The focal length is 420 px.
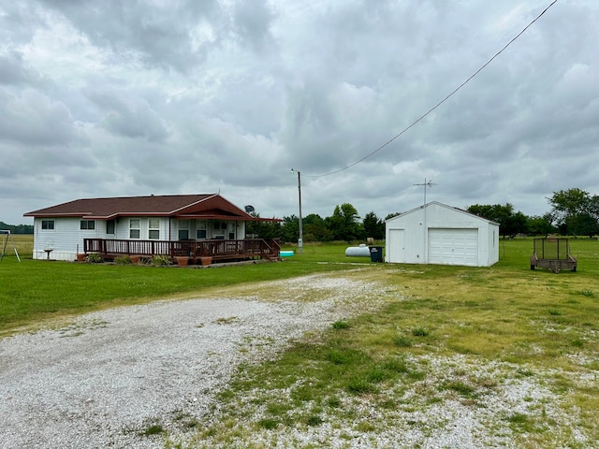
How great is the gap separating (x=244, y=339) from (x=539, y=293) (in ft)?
28.8

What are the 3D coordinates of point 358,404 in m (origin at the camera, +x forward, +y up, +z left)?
(4.03, -1.72, -0.57)

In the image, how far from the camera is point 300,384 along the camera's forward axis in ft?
14.9

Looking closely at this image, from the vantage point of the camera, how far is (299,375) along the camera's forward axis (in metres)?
4.82

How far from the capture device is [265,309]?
8.98 metres

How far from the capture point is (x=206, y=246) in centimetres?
2077

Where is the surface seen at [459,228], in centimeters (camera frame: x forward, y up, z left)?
(2092, -21, -789)

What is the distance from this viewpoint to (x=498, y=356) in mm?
5539

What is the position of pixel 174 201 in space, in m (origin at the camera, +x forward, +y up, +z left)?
(24.25, 1.31, 7.16)

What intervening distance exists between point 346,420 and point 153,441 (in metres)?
1.61

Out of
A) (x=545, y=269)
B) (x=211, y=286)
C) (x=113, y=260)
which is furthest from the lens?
(x=113, y=260)

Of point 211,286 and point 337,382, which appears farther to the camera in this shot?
point 211,286

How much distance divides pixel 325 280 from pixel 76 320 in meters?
8.36

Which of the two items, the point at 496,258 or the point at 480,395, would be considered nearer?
the point at 480,395

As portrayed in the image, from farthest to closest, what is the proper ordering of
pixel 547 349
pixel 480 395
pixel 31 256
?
pixel 31 256
pixel 547 349
pixel 480 395

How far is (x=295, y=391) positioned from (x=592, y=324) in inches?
241

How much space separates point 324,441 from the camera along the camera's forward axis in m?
3.32

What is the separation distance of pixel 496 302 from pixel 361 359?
19.1 feet

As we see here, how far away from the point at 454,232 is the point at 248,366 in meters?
18.1

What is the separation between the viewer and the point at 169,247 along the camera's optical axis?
20.7m

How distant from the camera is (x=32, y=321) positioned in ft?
25.8

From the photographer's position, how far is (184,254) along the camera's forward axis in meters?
20.5

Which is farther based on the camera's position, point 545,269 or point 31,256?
point 31,256
